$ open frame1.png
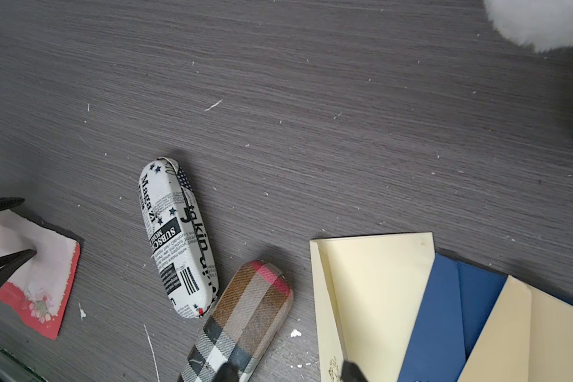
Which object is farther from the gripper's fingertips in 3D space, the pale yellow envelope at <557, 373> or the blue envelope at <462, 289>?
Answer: the pale yellow envelope
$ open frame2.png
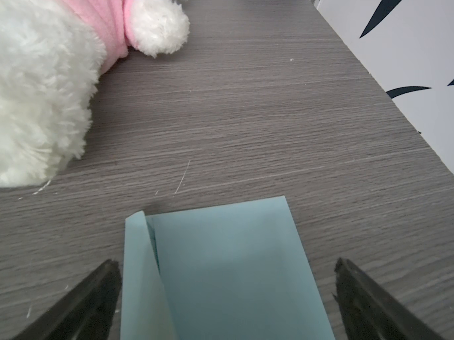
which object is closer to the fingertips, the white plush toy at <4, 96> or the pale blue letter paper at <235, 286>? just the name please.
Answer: the pale blue letter paper
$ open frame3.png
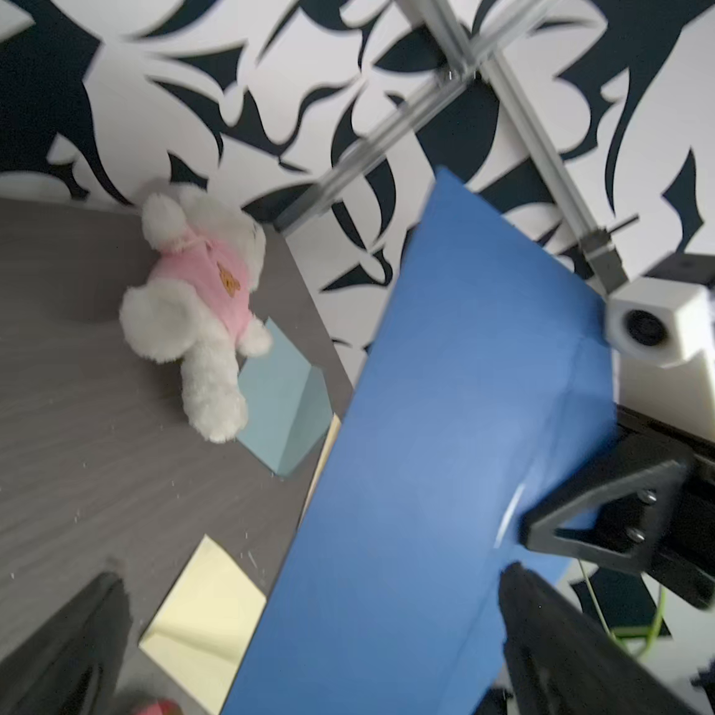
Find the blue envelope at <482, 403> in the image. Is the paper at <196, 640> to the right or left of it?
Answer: left
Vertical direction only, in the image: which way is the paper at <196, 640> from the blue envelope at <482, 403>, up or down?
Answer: down
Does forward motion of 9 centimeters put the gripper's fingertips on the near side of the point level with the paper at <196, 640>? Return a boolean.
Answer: true
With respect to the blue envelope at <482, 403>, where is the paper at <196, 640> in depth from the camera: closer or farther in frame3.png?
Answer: farther
